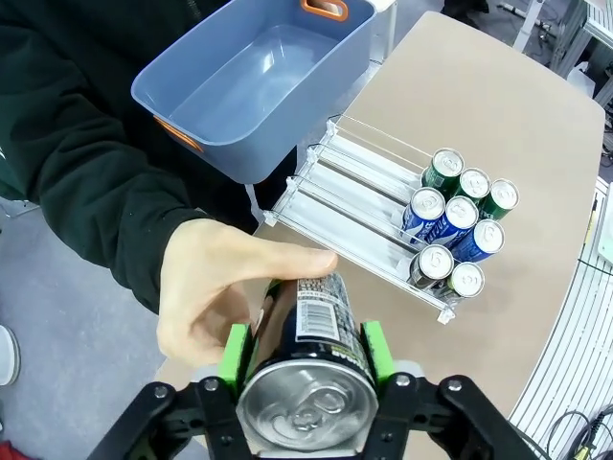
depth of the point at <408, 188> relative to the point at <309, 336>, how much more
A) 20.5 in B) 64.1 in C) 36.3 in

A) 20.5 in

Please tell me the depth of the point at <366, 222> as seen from the camera.
A) 53.2 in B) 24.6 in C) 114.8 in

B) 24.6 in

Checking: how far is the point at <29, 95> from the point at <526, 425>?
A) 19.9 in B) 88.1 in C) 41.8 in D) 9.4 in

C) 41.8 in

